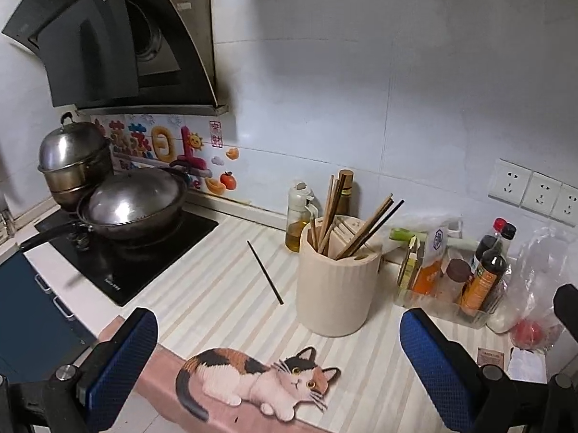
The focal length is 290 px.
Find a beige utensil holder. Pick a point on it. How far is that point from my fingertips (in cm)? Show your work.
Where the fingertips would meet: pixel (277, 299), depth ≈ 13.1 cm
Beige utensil holder: pixel (335, 291), depth ≈ 47.3 cm
Forward = object depth − fingertip depth = 47.3 − 13.1 = 34.2 cm
Right of the fingertips ≈ 9.5 cm
Down from the fingertips ≈ 7.8 cm
Total distance = √(forward² + right² + down²) = √(34.2² + 9.5² + 7.8²) = 36.3 cm
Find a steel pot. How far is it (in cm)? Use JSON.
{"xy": [137, 204], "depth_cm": 69.3}
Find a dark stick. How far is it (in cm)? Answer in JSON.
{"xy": [246, 241], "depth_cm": 81.1}
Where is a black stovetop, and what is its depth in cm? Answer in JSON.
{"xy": [118, 269], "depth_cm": 70.1}
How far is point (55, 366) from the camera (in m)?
1.028
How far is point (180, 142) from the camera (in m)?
0.887
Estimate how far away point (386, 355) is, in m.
0.504
